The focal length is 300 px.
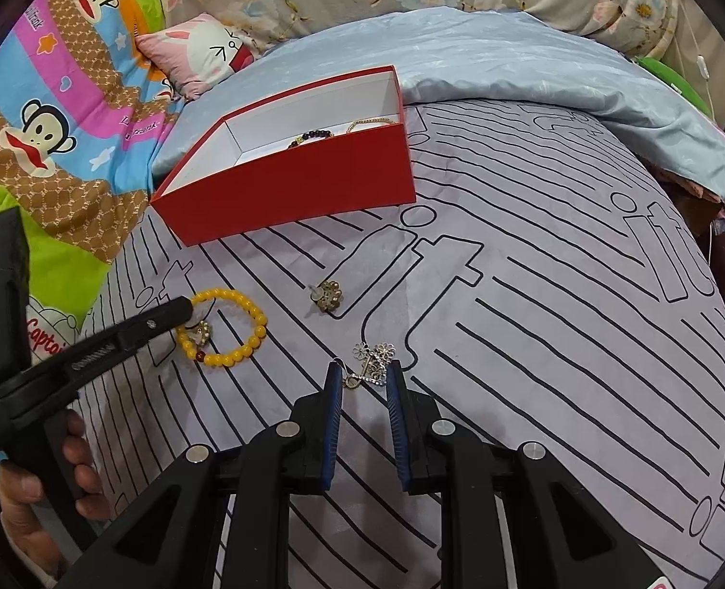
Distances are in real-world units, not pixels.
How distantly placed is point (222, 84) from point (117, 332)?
2.894 feet

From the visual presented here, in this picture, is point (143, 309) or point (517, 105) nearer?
point (143, 309)

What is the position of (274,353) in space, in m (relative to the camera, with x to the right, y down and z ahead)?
(-0.053, 0.036, 0.174)

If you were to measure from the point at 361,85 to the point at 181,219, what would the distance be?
24.3 centimetres

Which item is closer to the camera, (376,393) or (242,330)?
(376,393)

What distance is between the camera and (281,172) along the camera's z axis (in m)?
0.192

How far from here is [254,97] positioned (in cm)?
41.5

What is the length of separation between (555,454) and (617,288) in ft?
0.353

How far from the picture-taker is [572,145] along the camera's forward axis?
214 mm

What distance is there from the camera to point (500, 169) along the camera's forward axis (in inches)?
8.38

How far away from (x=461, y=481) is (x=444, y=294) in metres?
0.120

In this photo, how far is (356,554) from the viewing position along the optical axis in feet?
0.332

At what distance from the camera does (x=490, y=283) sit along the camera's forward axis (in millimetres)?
161

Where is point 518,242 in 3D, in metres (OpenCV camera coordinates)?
(0.100, -0.034, 0.171)

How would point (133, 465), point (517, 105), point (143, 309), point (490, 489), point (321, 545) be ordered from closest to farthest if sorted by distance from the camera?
1. point (490, 489)
2. point (321, 545)
3. point (133, 465)
4. point (143, 309)
5. point (517, 105)

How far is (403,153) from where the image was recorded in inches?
7.01

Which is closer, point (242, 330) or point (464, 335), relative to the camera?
point (464, 335)

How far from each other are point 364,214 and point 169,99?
0.763 meters

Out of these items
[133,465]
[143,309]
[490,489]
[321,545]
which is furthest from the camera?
[143,309]

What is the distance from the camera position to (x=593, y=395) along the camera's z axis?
0.363ft

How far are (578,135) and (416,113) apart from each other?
7.52 inches

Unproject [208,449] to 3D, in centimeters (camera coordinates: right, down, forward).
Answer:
(-4.1, 4.2, 6.5)

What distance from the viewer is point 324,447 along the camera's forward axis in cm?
7.3
